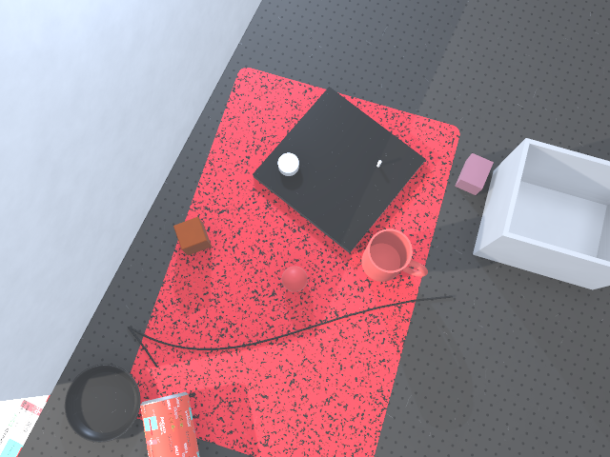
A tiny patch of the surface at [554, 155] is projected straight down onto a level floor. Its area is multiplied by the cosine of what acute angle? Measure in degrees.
89
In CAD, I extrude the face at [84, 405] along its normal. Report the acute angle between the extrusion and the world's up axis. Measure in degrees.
0
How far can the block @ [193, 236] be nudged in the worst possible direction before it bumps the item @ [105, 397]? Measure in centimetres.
20.9
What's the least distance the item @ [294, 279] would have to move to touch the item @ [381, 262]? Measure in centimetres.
9.5
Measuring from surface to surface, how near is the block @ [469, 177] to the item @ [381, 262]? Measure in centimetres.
15.3
